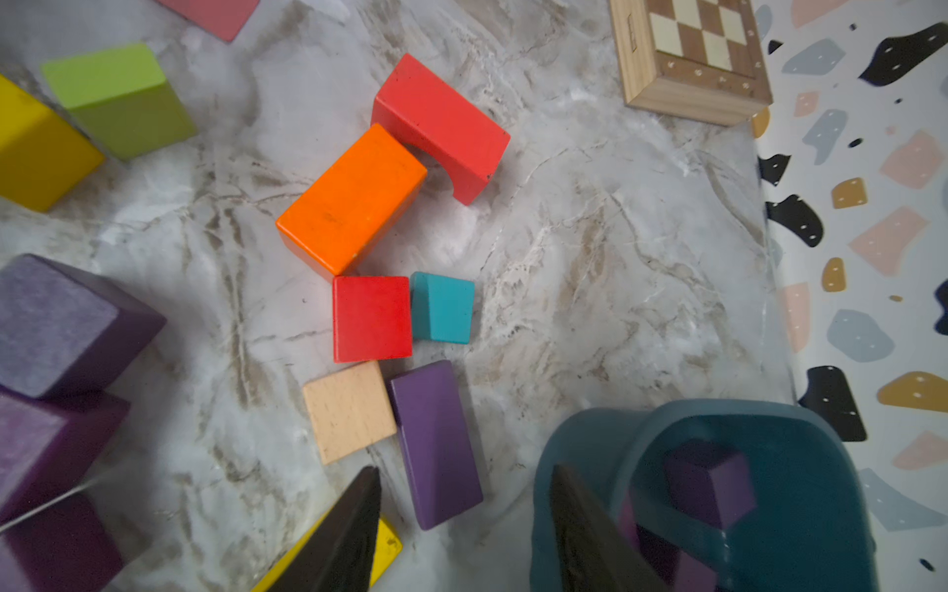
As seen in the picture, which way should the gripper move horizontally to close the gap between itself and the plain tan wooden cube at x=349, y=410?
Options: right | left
left
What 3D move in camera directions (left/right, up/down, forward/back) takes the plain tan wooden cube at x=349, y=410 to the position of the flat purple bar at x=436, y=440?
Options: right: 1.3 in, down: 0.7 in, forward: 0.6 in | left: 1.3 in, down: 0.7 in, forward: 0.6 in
right: 1.3 in, down: 0.7 in, forward: 0.6 in
